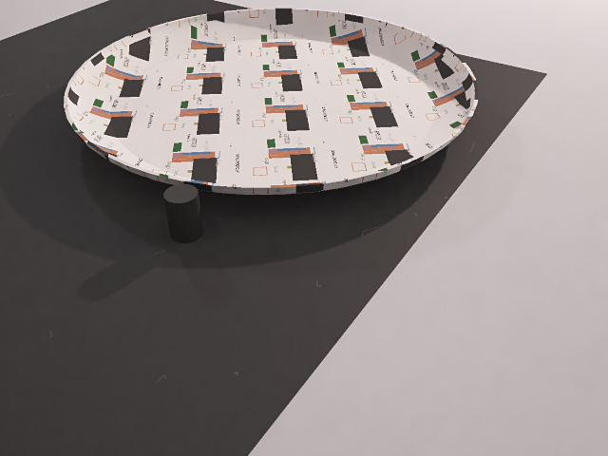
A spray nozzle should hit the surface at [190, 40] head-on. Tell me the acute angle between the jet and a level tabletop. Roughly 64 deg.
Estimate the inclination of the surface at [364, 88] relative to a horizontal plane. Roughly 0 deg.
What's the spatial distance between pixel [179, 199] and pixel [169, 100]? Roughly 0.14 metres.
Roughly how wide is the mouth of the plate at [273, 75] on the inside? Roughly 0.26 metres.
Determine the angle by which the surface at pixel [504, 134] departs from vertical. Roughly 88 deg.
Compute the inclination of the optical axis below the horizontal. Roughly 38 deg.
